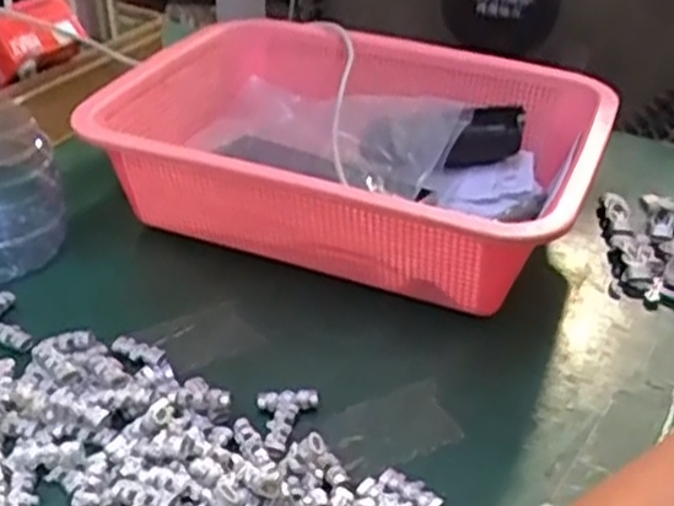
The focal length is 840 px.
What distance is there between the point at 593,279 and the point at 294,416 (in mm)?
216

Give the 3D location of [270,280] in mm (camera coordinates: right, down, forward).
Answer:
(-40, 17, 503)

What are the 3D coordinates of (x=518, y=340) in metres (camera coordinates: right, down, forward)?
(0.102, 0.049, 0.472)

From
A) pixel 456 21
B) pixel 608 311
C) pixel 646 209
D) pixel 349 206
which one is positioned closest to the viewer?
pixel 349 206

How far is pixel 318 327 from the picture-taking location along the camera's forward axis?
0.47 m

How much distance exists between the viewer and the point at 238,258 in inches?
20.34

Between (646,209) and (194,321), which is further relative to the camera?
(646,209)

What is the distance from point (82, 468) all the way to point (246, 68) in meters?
0.35

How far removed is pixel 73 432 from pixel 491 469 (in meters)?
0.20

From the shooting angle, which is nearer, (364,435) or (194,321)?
(364,435)

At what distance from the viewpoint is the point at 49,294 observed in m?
0.49

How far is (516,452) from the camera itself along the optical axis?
1.319 feet

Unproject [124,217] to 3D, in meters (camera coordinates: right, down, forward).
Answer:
(-0.138, -0.023, 0.543)

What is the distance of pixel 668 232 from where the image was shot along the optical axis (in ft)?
1.77

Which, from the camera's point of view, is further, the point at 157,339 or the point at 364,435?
the point at 157,339

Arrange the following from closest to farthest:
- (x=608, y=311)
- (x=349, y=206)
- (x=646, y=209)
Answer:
1. (x=349, y=206)
2. (x=608, y=311)
3. (x=646, y=209)

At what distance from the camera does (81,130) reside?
48.5cm

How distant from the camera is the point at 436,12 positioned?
0.68 m

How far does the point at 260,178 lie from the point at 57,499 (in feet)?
0.63

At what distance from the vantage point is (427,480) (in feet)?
1.23

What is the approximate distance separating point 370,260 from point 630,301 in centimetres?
15.9

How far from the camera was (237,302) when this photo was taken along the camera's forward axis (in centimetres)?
48.8

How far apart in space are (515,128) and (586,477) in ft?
0.79
